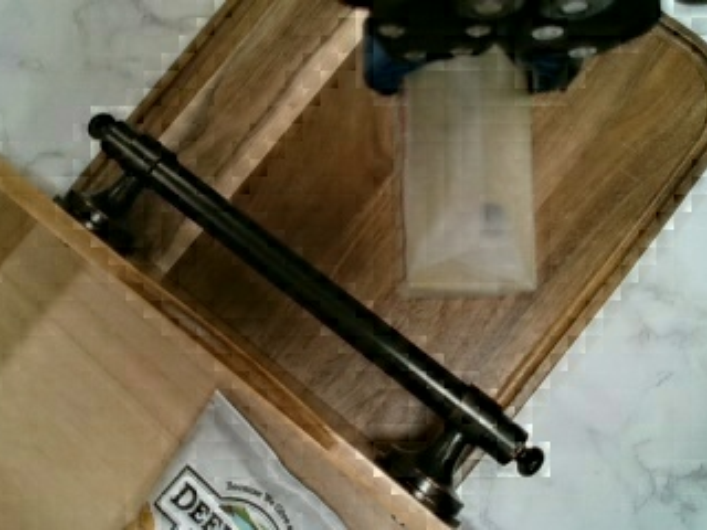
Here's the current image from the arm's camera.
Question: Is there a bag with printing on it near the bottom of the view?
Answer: Yes, a pale bag with printed lettering is partly visible near the bottom.

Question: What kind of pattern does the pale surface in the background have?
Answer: It has a marble-like pattern of soft grey veins on white.

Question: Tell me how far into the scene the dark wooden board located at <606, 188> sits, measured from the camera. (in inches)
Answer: Around 17.1 inches.

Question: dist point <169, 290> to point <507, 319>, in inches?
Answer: About 8.0 inches apart.

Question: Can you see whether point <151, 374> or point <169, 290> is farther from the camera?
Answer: Point <151, 374>, I'd say.

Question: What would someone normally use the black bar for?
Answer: It is a handle, normally used for pulling something open or carrying it.

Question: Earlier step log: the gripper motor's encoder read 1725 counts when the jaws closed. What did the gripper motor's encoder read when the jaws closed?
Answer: 1725 counts

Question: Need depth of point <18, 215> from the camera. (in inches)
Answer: Maybe 16.2 inches.

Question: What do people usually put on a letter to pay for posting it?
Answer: A postage stamp

